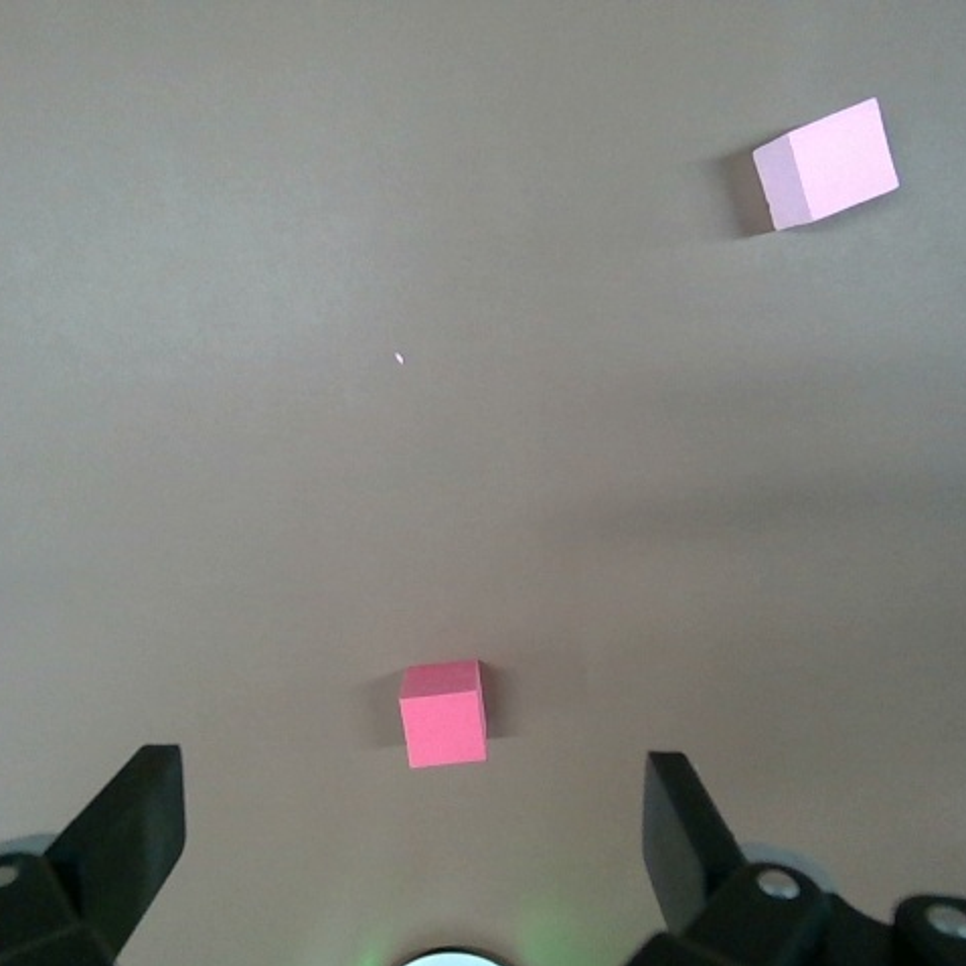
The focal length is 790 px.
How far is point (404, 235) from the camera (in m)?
0.58
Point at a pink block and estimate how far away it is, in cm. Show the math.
Pixel: (825, 167)
Opposite edges: (810, 124), (843, 209)
Size in the image = sqrt((843 - 810)**2 + (209 - 124)**2) = 91 px
Physical size ~ 5.9 cm
Depth = focal length * physical size / size in the image = 790 * 5.9 / 91 = 51.2 cm
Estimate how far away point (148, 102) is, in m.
0.56
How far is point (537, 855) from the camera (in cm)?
69.5
